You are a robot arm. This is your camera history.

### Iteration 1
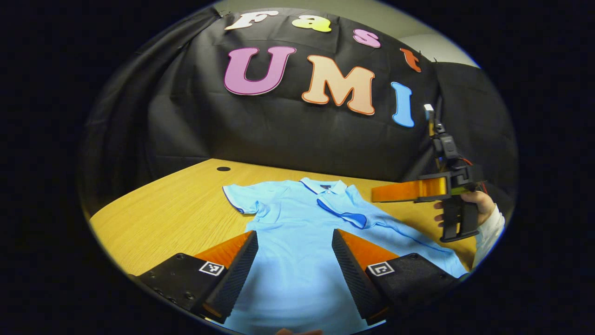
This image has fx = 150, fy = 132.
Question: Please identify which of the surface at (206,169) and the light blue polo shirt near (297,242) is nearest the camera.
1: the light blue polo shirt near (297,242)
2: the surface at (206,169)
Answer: 1


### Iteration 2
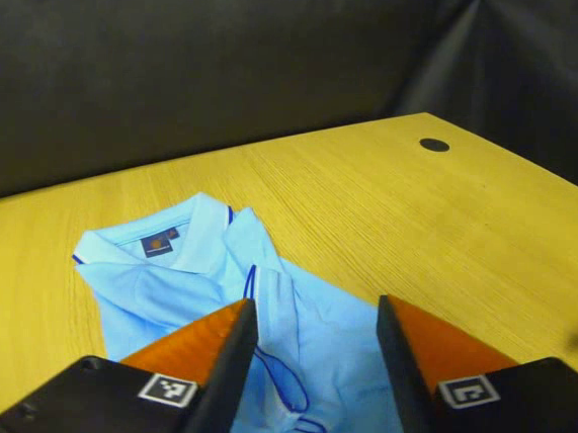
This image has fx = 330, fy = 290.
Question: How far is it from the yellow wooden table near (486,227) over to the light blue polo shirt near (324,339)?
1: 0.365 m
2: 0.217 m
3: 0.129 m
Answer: 2

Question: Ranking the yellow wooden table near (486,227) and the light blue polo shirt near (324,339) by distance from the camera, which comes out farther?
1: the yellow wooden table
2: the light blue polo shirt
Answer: 1

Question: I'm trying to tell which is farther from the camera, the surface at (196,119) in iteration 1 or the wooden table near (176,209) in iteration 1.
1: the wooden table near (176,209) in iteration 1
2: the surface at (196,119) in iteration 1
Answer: 2

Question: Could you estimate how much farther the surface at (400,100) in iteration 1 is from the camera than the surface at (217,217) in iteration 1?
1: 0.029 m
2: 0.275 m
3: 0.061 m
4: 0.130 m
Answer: 2


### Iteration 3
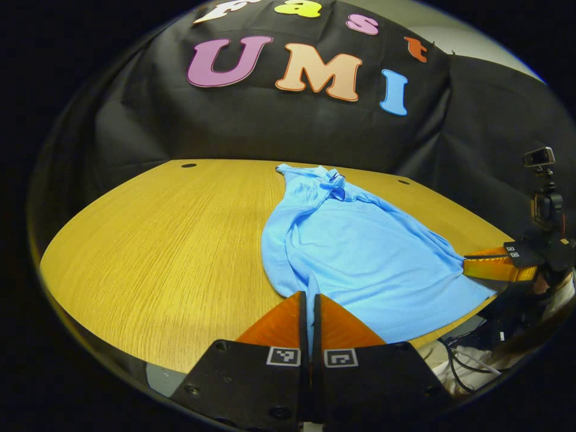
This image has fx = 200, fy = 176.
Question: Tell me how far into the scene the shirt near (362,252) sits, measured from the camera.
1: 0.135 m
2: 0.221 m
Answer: 2

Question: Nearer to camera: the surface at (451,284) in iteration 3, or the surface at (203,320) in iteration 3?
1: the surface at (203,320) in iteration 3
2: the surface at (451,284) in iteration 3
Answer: 1

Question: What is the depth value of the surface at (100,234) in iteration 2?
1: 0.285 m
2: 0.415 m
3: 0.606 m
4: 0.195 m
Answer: 1

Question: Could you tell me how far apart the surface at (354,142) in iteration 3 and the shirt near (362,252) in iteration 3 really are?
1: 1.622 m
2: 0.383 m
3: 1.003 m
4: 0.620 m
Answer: 4

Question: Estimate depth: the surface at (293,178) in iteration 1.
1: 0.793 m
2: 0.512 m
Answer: 2

